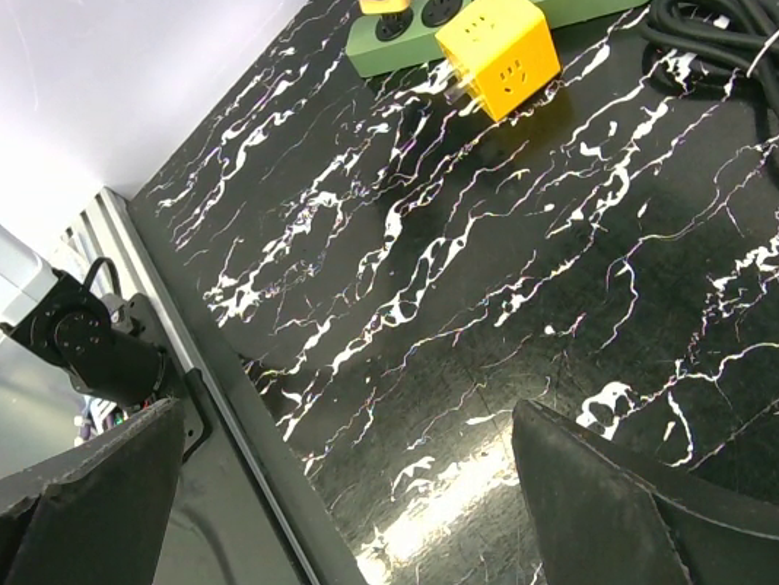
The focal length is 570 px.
> Relative to the green power strip at <572, 5>, is a rightward gripper move in the camera view a move away from or toward it?
A) away from
B) toward
B
> If a wipe transition reveals the image starting from the left edge, is the gripper revealed before or after the green power strip at <572, 5>?
A) before
B) after
A
